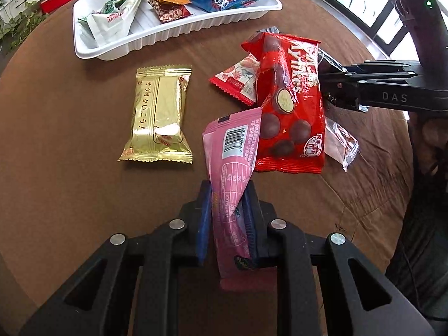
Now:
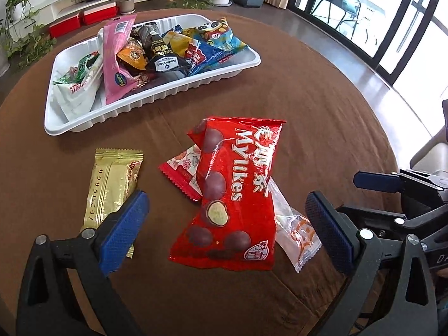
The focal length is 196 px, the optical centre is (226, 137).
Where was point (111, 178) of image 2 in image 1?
[161, 89]
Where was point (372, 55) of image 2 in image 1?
[370, 25]
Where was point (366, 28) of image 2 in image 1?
[364, 0]
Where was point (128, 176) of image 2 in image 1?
[179, 87]
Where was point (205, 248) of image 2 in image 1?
[272, 140]
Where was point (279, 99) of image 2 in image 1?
hidden
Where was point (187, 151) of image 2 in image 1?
[235, 66]
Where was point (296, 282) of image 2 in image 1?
[341, 188]
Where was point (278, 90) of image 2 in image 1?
[297, 32]
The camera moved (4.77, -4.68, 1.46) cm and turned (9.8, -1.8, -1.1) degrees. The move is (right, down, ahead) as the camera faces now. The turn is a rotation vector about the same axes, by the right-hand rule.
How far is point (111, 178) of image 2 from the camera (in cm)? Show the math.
Same point in image 1: (161, 89)
Lens distortion: too large to triangulate
Estimated depth ≈ 13.4 cm
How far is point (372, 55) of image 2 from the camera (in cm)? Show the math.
Same point in image 1: (370, 25)
Lens distortion: too large to triangulate
Estimated depth ≈ 154.1 cm
